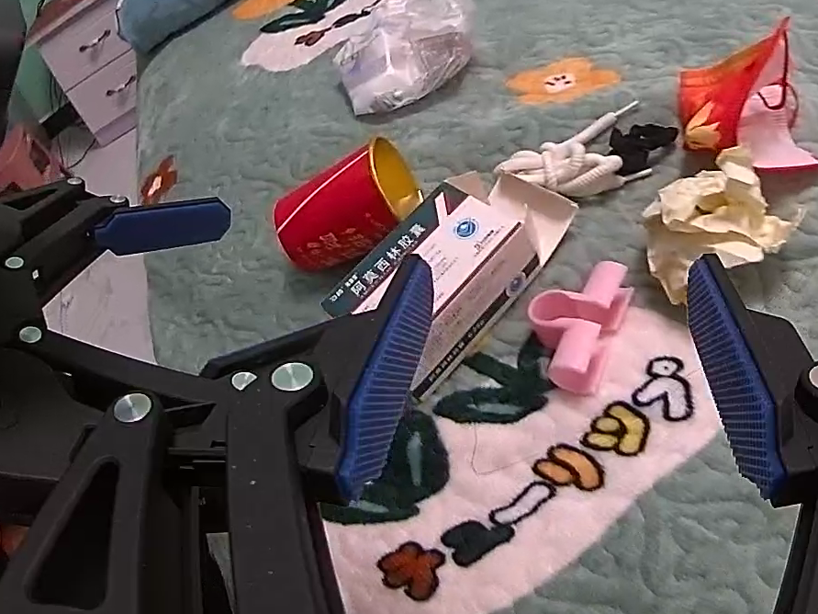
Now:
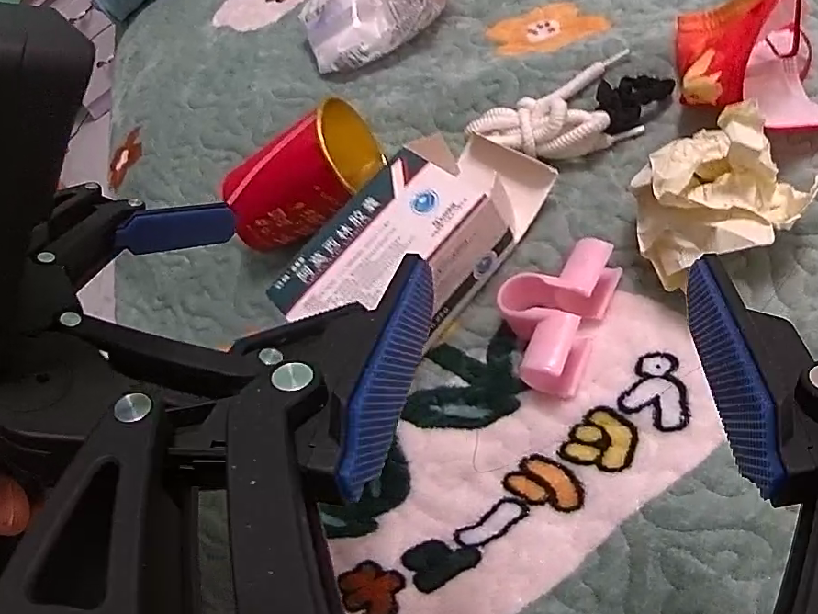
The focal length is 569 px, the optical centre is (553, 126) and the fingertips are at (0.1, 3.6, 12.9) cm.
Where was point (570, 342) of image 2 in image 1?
[591, 348]
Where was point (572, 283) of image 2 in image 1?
[592, 297]
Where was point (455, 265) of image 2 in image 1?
[493, 282]
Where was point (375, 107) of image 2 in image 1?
[409, 147]
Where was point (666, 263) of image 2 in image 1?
[673, 280]
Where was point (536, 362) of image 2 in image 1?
[563, 364]
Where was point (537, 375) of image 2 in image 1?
[564, 375]
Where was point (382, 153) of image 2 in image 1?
[418, 187]
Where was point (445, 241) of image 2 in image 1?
[485, 261]
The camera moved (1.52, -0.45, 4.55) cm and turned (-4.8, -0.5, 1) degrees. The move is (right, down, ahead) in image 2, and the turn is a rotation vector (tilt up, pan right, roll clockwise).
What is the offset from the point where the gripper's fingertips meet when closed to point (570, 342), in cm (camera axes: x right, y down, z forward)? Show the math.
In image 1: (591, 348)
Lens distortion: small
With the camera's turn undone = (591, 348) rotated by (4.8, 0.5, -1) degrees = (598, 294)
Parallax in y = 294 - 342 = -48 px
Pixels from centre = 294 - 126 = 168 px
Depth = (focal length * move down - pixels from centre * move ahead) / parallax = (569 * (-0.45) - 168 * 4.55) / (-48) = (-256.05 - 764.4) / (-48) = -1020.45 / (-48) = 21.3 cm
Right of the camera ~ 0.7 cm
Down from the camera ~ 8.4 cm
From the fingertips = (right, down, depth) - fingertips = (0.7, 8.4, 21.3) - (0.1, 3.6, 12.9) = (0.6, 4.8, 8.4) cm
Between the fingers? no
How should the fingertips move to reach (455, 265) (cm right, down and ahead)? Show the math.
In image 1: (493, 282)
Lens distortion: small
With the camera's turn undone = (493, 282) rotated by (4.8, 0.5, -1) degrees = (501, 233)
Parallax in x = 501 - 455 = 46 px
Pixels from centre = 501 - 553 = -52 px
Depth = (focal length * move right - pixels from centre * move ahead) / parallax = (569 * 1.52 - (-52) * 4.55) / 46 = (864.88 - (-236.6)) / 46 = 1101.48 / 46 = 23.9 cm
Right of the camera ~ -4.2 cm
Down from the camera ~ 6.0 cm
From the fingertips = (right, down, depth) - fingertips = (-4.2, 6.0, 23.9) - (0.1, 3.6, 12.9) = (-4.3, 2.4, 11.0) cm
Between the fingers? no
